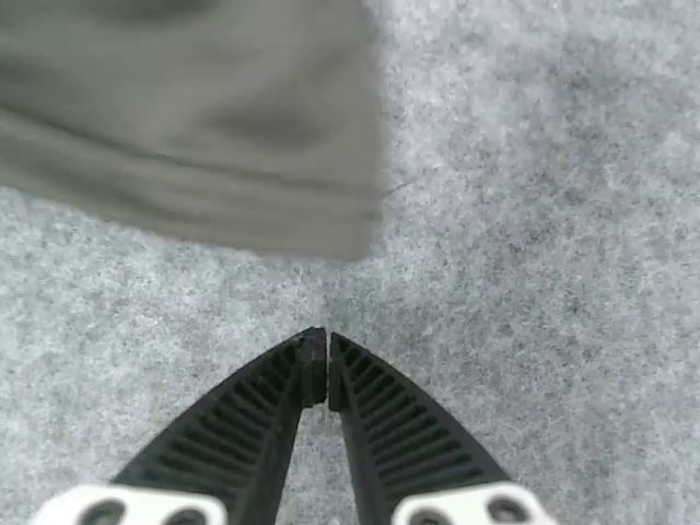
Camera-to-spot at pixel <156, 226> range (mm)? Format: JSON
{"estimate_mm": 136}
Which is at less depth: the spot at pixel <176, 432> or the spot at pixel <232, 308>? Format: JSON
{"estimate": "spot at pixel <176, 432>"}
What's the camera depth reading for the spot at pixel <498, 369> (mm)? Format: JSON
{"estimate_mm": 138}
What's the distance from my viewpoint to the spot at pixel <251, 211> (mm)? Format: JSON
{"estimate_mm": 137}
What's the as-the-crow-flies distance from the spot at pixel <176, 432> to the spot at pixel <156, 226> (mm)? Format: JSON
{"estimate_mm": 66}
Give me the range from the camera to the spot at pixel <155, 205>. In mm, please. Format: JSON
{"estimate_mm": 136}
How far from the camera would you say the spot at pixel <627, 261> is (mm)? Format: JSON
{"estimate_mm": 141}
